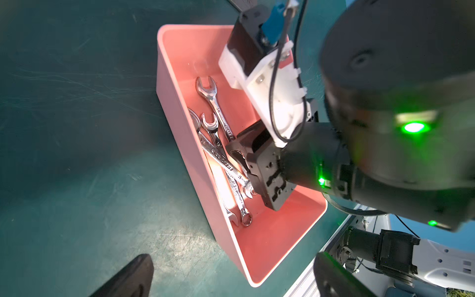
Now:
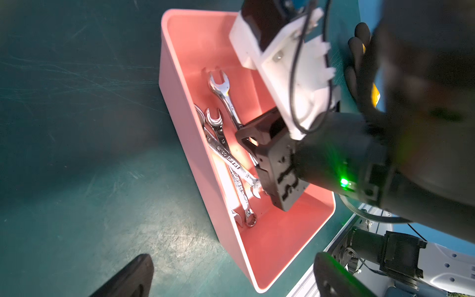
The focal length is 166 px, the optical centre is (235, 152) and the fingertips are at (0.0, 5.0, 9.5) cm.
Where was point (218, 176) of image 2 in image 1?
[212, 177]
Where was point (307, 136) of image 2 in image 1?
[288, 143]
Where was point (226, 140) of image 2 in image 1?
[221, 142]
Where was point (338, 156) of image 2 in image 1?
[315, 159]
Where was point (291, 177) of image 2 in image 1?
[279, 180]
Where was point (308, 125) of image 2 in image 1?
[289, 135]
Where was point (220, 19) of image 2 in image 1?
[211, 32]
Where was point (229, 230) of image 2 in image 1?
[223, 227]
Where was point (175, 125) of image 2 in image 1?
[172, 129]
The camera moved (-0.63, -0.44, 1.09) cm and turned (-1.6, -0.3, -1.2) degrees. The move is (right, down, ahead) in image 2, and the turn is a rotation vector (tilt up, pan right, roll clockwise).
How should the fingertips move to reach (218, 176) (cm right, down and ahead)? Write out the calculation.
Same point in image 1: (212, 177)
Lens distortion: small
With the camera's turn undone = (212, 177) rotated by (1.6, 0.3, 1.2) degrees = (213, 172)
Parallax in x = 213 - 218 = -5 px, too small to triangulate
Depth ≈ 13.0 cm
Right of the camera ≈ -1.4 cm
Down from the camera ≈ 1.7 cm
From the fingertips = (right, down, depth) - fingertips = (-1.4, 1.7, 13.0) - (0.0, 5.0, 9.5) = (-1.4, -3.3, 3.5) cm
Between the fingers? no
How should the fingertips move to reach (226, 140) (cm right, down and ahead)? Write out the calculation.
Same point in image 1: (221, 142)
Lens distortion: small
With the camera's turn undone = (221, 142) rotated by (1.6, 0.3, 1.2) degrees = (222, 137)
Parallax in x = 222 - 226 = -4 px, too small to triangulate
Depth ≈ 22.6 cm
Right of the camera = (x - centre x) · depth / focal length = (226 - 235) · 22.6 / 166 = -1.2 cm
Down from the camera = (y - centre y) · depth / focal length = (140 - 152) · 22.6 / 166 = -1.6 cm
From the fingertips = (right, down, depth) - fingertips = (-1.2, -1.6, 22.6) - (0.0, 5.0, 9.5) = (-1.2, -6.6, 13.1) cm
Between the fingers? no
